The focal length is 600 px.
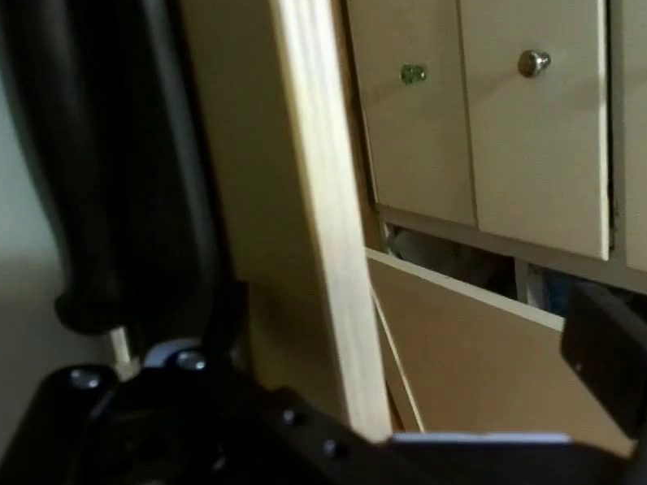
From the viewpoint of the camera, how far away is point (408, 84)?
0.871m

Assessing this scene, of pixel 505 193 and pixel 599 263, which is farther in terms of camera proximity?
pixel 505 193

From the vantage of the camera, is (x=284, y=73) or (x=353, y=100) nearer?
(x=284, y=73)

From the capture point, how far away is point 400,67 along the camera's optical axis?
877 millimetres

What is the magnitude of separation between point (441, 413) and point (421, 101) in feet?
1.522

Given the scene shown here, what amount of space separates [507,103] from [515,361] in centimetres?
31.4

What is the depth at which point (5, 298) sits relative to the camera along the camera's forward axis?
0.176m

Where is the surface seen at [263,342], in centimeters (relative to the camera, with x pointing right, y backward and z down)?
(-1.7, -16.3, 2.7)

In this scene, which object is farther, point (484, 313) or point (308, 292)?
point (484, 313)

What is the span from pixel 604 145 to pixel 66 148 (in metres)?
0.612

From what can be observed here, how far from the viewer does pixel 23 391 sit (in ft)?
0.605

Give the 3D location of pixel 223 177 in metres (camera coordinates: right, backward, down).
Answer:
(-0.026, -0.155, -0.017)

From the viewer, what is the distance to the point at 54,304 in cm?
18.0

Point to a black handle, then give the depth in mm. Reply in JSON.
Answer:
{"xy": [78, 131], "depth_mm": 155}

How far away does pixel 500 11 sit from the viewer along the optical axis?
0.702 m

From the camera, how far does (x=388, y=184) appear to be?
3.223ft

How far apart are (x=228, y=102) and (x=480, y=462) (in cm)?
9.2

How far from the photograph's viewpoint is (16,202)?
17.2 cm
